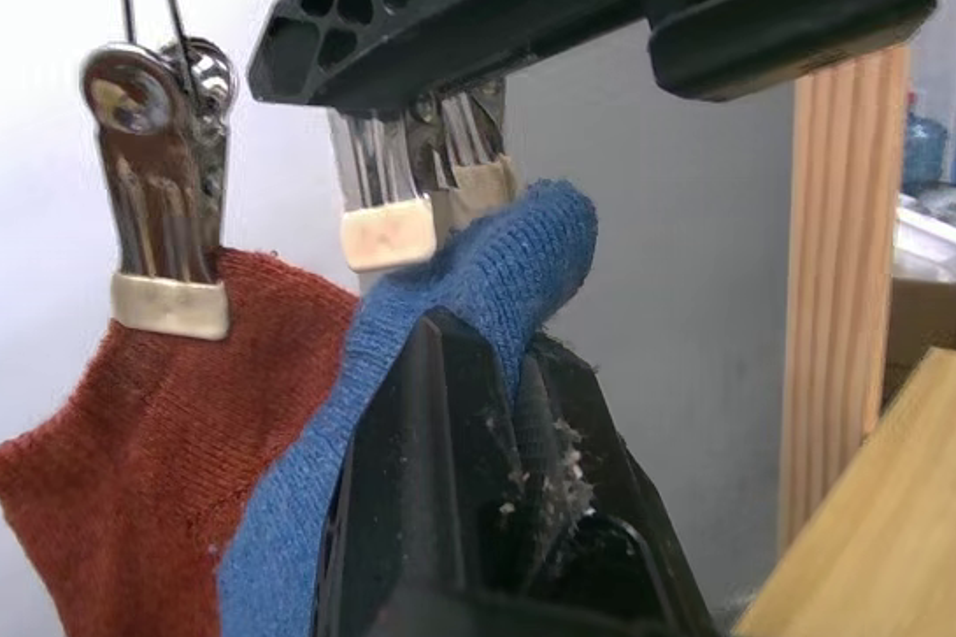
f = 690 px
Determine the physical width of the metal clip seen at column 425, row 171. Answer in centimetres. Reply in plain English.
The metal clip seen at column 425, row 171: about 3.1 cm.
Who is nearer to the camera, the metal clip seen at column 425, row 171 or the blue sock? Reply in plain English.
It's the blue sock.
